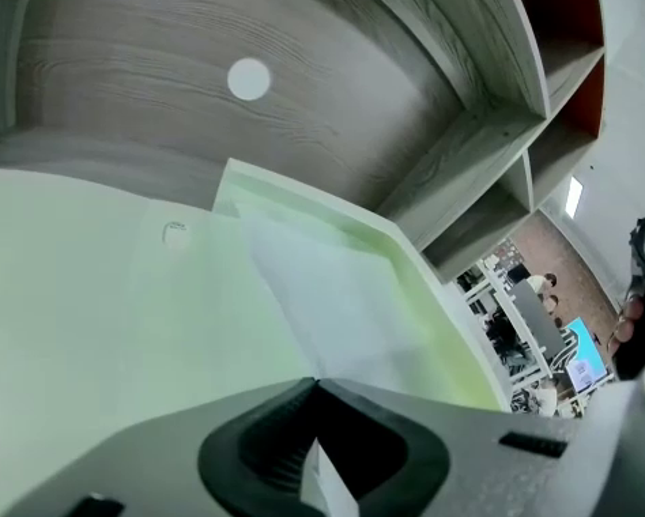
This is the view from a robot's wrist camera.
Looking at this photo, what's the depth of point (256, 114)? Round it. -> About 23 centimeters
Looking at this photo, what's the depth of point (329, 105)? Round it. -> About 24 centimeters
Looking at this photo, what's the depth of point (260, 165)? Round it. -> About 28 centimeters
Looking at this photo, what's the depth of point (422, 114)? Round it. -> About 28 centimeters
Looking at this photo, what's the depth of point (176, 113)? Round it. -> About 19 centimeters
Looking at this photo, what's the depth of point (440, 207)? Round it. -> About 30 centimeters
